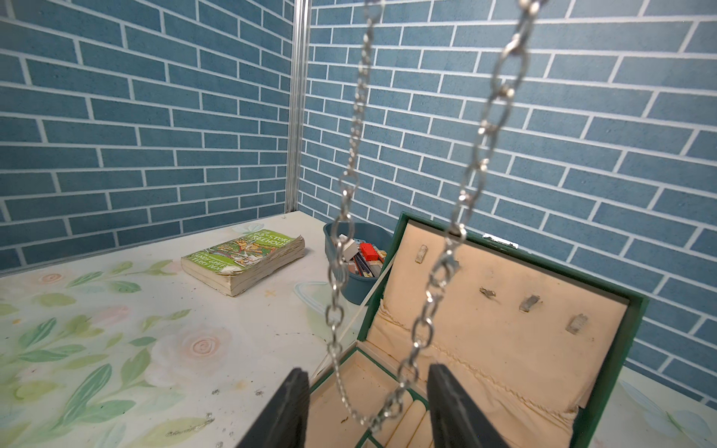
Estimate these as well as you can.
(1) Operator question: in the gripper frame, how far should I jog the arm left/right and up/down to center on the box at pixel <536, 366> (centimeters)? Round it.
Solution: right 17 and down 14
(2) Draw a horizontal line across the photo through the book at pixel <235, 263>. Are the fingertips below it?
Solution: yes
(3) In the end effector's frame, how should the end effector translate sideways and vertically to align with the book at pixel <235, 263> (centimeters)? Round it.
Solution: left 24 and down 17
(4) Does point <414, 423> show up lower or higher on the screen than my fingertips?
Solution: lower
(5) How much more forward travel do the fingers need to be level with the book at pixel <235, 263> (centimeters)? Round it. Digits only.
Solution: 33
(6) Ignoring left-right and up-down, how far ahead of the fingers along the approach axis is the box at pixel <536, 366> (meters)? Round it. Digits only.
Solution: 0.11
